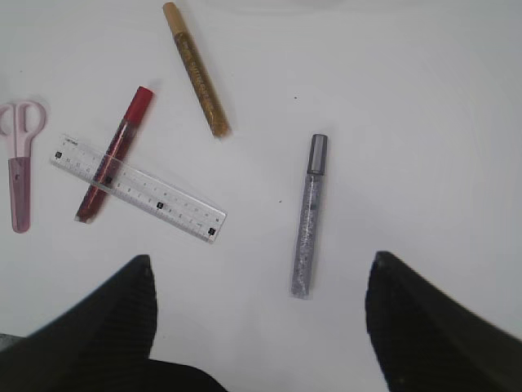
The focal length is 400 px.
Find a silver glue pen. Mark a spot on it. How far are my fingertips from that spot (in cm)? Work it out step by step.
Where the fingertips would meet: at (259, 264), depth ≈ 12.1 cm
Silver glue pen: at (308, 216), depth ≈ 31.2 cm
Forward = object depth − fingertip depth = 31.2 − 12.1 = 19.1 cm
Right of the fingertips ≈ 3.7 cm
Down from the fingertips ≈ 0.3 cm
Distance = √(forward² + right² + down²) = √(19.1² + 3.7² + 0.3²) = 19.5 cm
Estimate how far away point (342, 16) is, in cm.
33.5
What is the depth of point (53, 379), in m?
0.06
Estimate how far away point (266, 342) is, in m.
0.32
